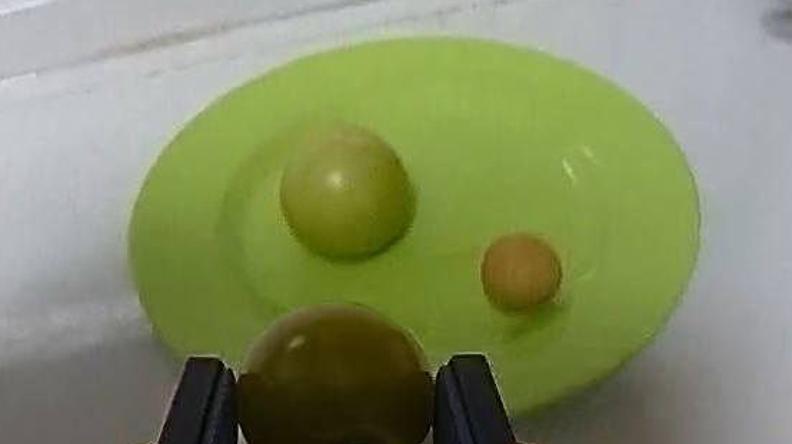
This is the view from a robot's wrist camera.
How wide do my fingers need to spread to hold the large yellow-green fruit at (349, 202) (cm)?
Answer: 4.8
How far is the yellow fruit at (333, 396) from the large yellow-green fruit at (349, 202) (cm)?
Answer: 20.1
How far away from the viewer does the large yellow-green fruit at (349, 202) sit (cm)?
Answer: 31.5
